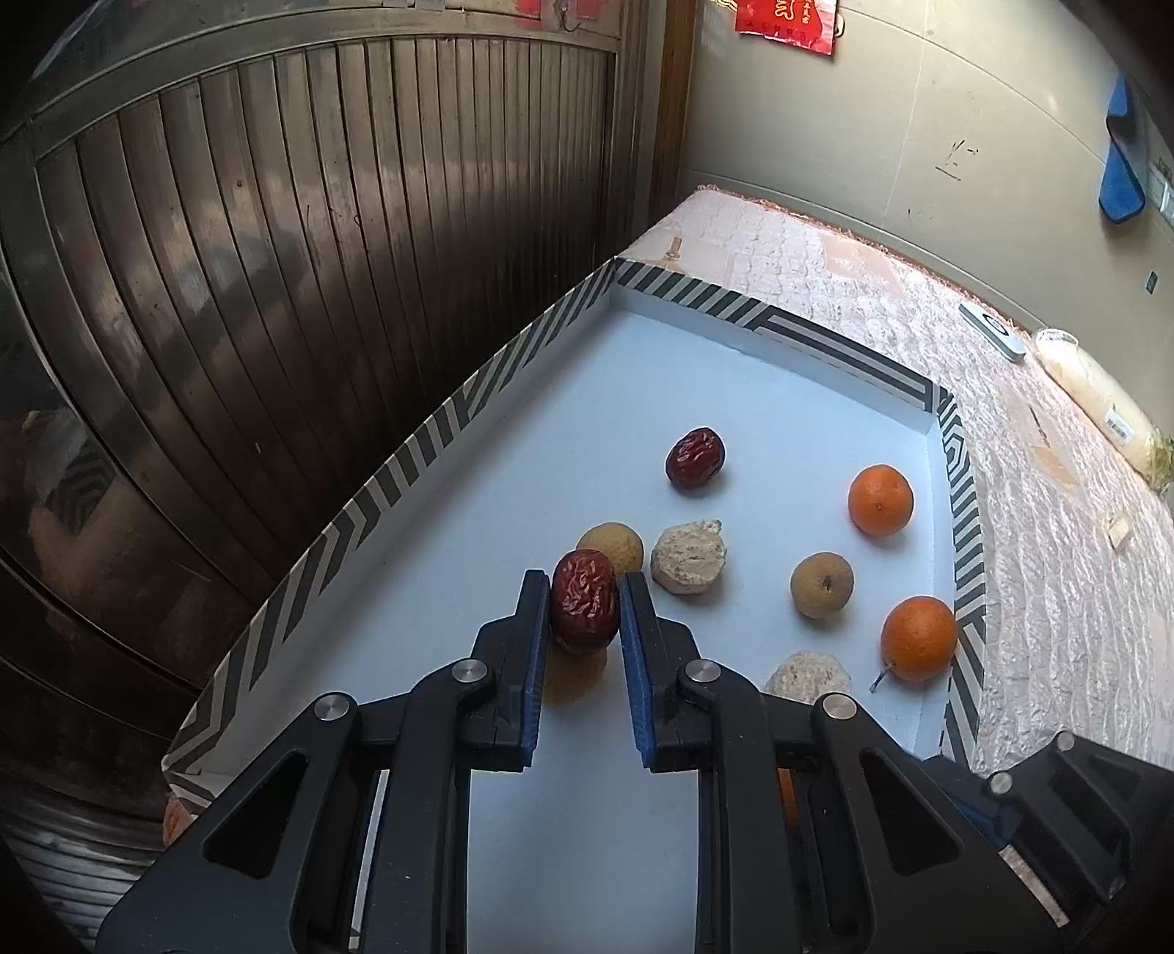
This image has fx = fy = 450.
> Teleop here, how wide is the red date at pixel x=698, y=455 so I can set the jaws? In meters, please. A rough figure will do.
0.03 meters
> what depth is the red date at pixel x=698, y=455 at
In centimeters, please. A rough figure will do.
17 centimeters
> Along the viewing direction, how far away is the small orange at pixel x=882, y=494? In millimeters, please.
158 millimeters
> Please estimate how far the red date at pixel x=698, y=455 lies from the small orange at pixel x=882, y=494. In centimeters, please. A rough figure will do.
8 centimeters
